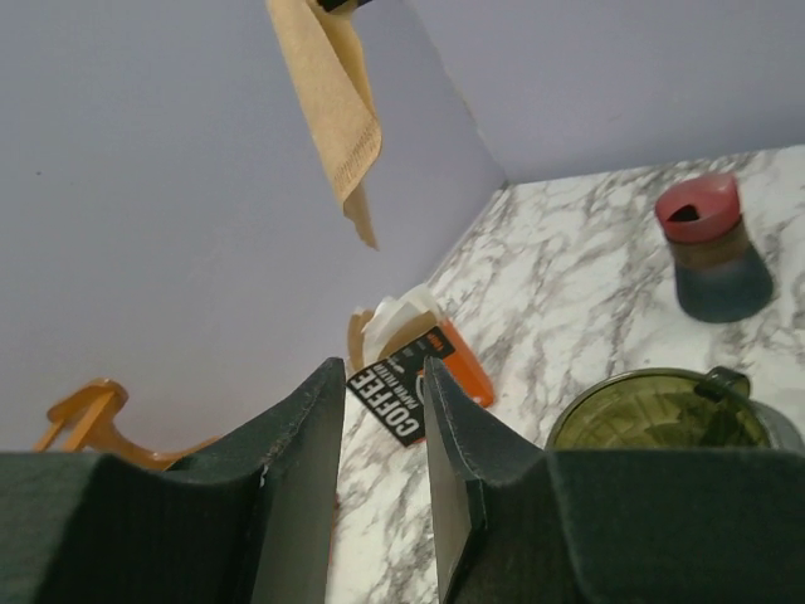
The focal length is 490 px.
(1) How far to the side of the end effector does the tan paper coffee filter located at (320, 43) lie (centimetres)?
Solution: Left: 1.7 centimetres
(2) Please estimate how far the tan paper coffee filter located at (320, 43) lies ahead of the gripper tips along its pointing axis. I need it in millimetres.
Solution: About 58 millimetres
